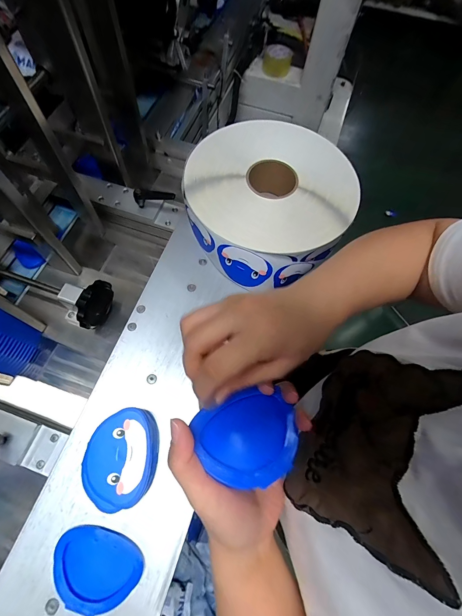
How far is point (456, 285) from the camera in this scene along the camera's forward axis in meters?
0.263

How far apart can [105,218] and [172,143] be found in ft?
0.740

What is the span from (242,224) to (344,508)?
35.4cm

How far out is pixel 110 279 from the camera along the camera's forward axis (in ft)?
1.669

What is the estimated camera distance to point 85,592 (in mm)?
301

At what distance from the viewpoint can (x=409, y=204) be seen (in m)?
1.652

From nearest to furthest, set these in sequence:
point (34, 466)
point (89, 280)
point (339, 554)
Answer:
point (339, 554) → point (34, 466) → point (89, 280)

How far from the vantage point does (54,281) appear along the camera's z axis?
552 mm

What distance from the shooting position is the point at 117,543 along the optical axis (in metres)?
0.323

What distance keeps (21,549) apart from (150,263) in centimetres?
41.1

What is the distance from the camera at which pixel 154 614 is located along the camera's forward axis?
302mm

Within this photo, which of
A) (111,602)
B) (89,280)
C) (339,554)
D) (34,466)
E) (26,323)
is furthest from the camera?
(89,280)

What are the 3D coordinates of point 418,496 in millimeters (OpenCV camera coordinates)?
(113, 114, 177)

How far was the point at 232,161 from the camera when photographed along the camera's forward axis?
481mm

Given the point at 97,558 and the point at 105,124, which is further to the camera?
the point at 105,124

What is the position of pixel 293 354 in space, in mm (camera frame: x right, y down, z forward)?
(45, 34, 215)

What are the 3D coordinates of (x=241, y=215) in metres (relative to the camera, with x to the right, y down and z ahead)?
(0.015, -0.138, 0.433)

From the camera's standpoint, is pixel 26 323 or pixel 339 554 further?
pixel 26 323

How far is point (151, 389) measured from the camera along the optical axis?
397 millimetres

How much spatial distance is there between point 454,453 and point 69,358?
0.470m

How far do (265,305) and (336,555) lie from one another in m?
0.166

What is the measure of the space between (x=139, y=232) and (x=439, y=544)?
0.554m

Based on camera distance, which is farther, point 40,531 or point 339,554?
point 40,531
